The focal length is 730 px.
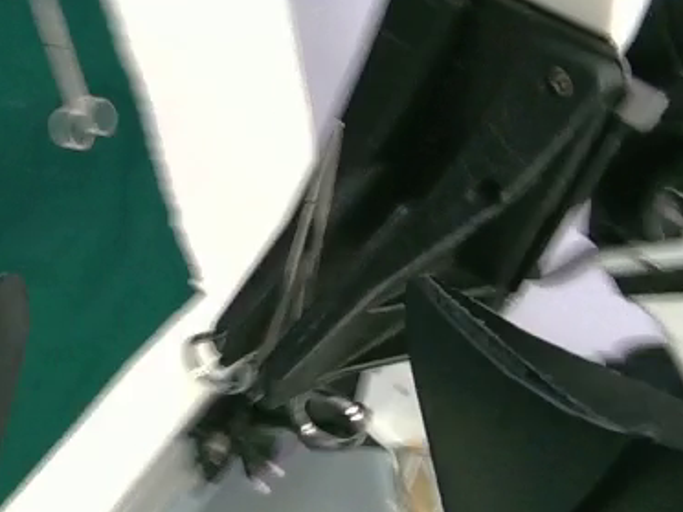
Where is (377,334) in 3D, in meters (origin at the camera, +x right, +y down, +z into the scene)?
(0.010, 0.022, 0.209)

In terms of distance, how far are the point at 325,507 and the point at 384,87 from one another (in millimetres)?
813

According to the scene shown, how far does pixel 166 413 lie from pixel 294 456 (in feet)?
0.85

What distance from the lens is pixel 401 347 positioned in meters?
0.22

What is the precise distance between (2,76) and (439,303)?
399mm

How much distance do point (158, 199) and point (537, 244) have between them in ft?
1.37

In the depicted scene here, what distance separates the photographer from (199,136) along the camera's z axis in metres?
0.63

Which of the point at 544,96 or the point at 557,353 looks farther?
the point at 544,96

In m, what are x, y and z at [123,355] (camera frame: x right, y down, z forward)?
(-0.169, 0.077, 0.551)

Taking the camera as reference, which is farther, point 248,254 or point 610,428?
point 248,254

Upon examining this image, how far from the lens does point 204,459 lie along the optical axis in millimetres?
666

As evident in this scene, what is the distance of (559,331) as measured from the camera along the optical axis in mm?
940

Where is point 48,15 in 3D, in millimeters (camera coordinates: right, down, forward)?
(-200, -164, 463)

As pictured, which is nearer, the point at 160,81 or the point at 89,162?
the point at 89,162

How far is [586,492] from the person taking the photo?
0.08 m

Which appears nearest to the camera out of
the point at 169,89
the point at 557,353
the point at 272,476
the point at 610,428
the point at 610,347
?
the point at 610,428

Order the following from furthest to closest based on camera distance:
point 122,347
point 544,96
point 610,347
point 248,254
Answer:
point 610,347, point 248,254, point 122,347, point 544,96

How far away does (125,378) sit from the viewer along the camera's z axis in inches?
22.07

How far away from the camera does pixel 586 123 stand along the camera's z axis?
198 mm

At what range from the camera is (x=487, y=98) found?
0.20 metres

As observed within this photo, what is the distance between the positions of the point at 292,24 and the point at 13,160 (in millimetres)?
435

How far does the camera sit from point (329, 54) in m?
0.85

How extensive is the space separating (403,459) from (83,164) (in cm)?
79.8
